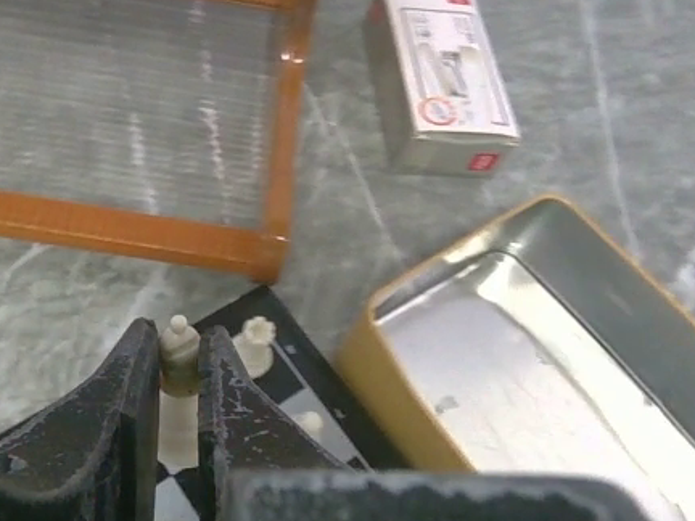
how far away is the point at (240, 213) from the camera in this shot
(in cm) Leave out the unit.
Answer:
32.8
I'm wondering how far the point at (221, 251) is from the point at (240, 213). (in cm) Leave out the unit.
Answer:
4.5
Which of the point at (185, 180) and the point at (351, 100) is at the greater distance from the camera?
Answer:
point at (351, 100)
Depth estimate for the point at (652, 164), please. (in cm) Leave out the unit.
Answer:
42.1
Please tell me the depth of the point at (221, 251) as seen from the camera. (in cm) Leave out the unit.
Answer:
28.7
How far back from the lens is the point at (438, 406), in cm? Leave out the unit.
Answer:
30.3
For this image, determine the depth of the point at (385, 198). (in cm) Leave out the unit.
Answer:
35.8
